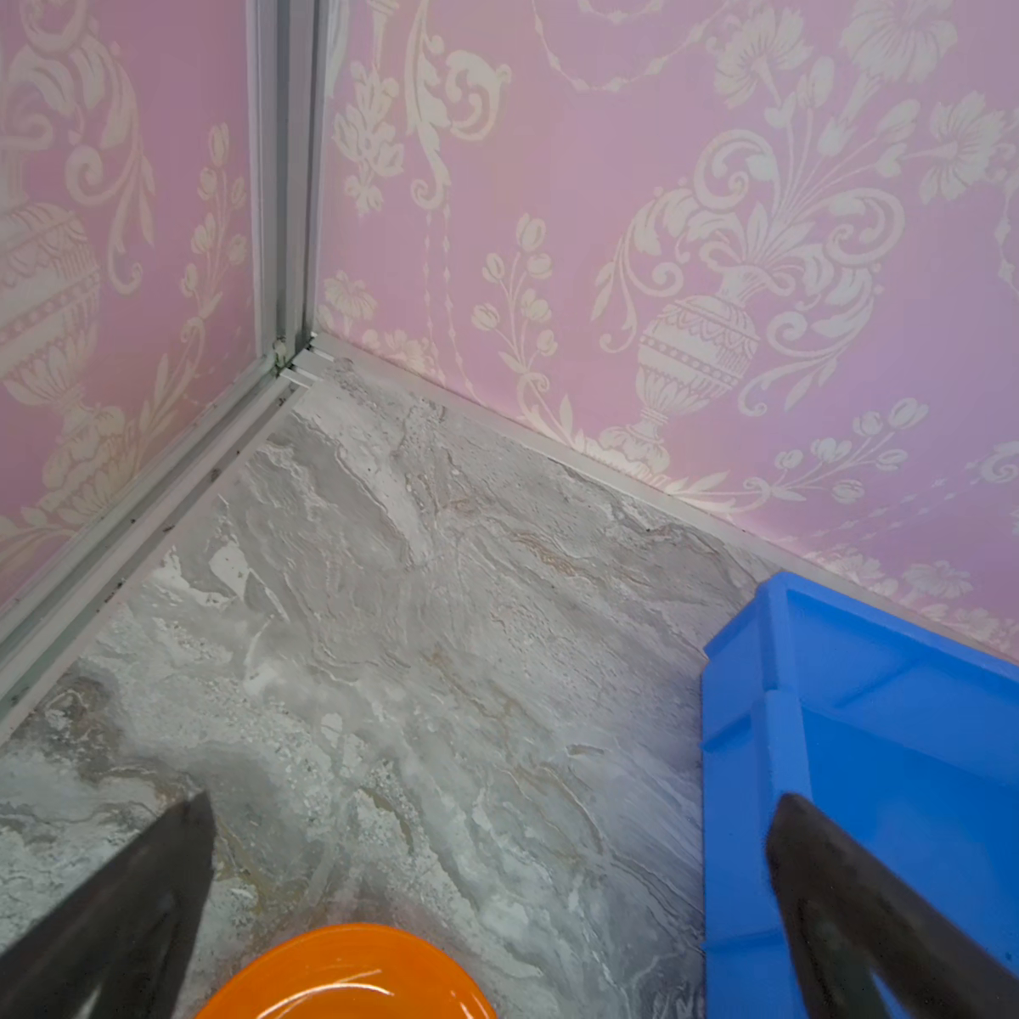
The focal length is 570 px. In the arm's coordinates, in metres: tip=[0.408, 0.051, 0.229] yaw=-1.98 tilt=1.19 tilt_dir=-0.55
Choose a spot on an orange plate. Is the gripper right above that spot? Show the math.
Orange plate: pixel (357, 971)
Where the gripper would land: (337, 938)
Error right in the image ≈ 0.010 m
Error up in the image ≈ -0.010 m
Image right, in the arm's axes = (cos(yaw), sin(yaw)) = (cos(-1.98), sin(-1.98)) = (-0.398, -0.917)
Image up, in the arm's axes = (-sin(yaw), cos(yaw)) = (0.917, -0.398)
Move = error right × image right + error up × image up = 0.010 × (-0.398, -0.917) + (-0.010) × (0.917, -0.398) = (-0.013, -0.005) m
Goal = tip + move = (0.408, 0.051) + (-0.013, -0.005) = (0.395, 0.046) m
Length of the move = √((-0.013)² + (-0.005)²) = 0.014 m
Lined up (within 0.02 m)? 0.014 < 0.02, so yes
